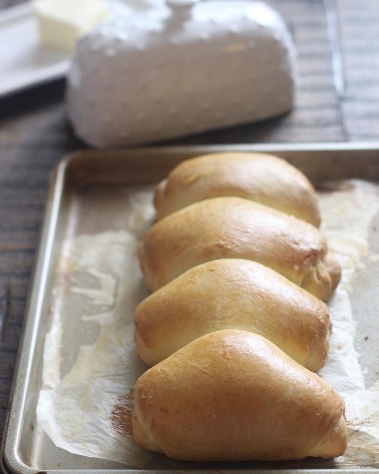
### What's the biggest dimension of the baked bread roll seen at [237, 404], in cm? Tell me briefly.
The overall length of the baked bread roll seen at [237, 404] works out to 12.3cm.

